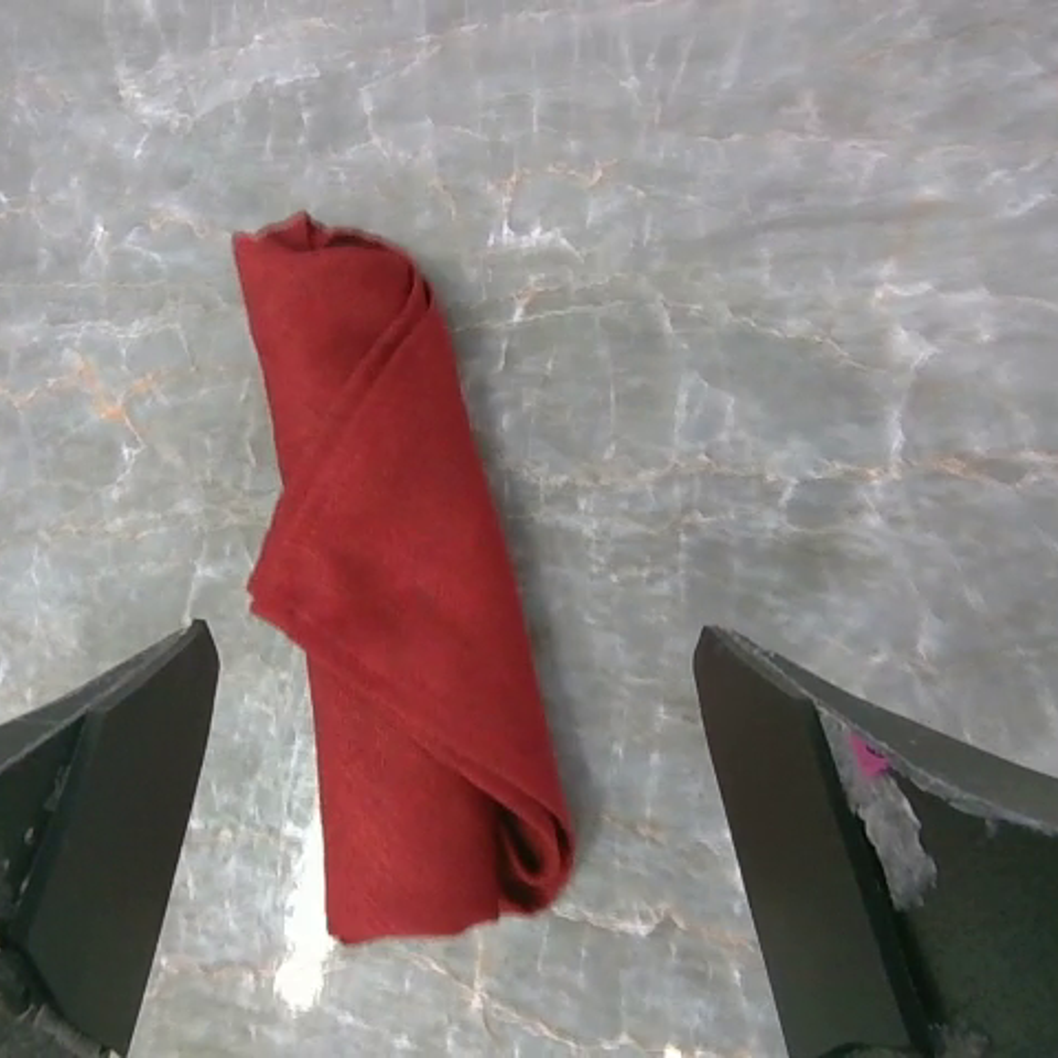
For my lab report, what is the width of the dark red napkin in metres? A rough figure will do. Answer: 0.09
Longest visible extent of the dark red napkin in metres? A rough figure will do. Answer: 0.25
